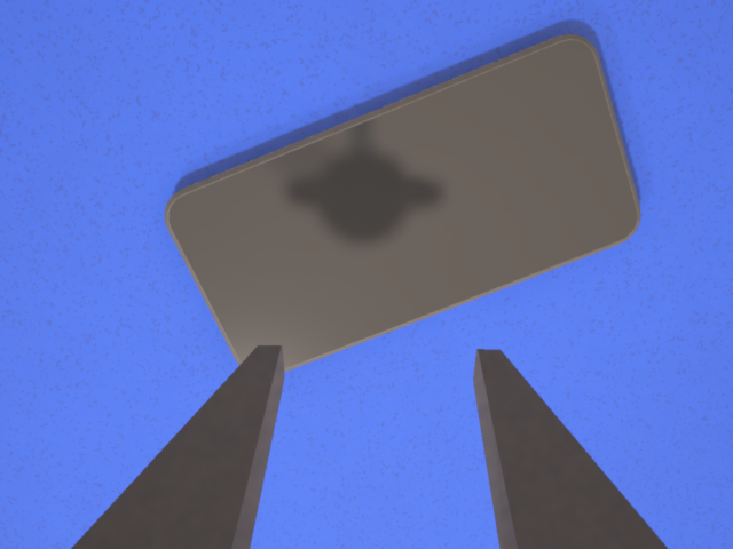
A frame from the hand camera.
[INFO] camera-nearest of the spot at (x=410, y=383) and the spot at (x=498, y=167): spot at (x=498, y=167)
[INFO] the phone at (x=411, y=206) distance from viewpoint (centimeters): 22.5
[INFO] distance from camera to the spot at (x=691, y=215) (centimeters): 23.5
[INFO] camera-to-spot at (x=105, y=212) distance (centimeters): 23.4
